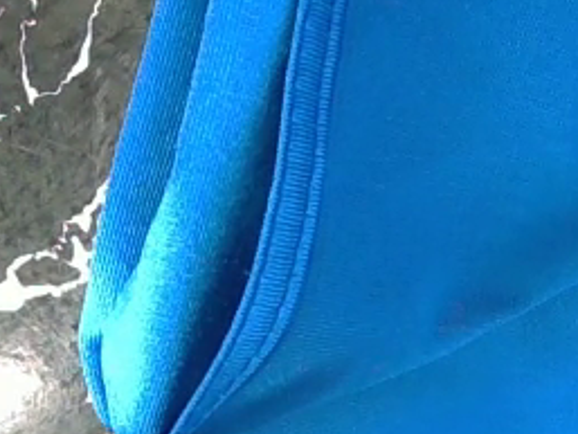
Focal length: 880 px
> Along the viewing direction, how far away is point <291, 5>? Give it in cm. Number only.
14.3
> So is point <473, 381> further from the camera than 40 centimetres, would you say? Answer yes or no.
no
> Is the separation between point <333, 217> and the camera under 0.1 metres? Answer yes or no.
no
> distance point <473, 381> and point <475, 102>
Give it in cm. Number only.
5.3
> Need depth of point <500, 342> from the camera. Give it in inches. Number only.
6.7
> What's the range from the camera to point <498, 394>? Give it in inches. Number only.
6.9
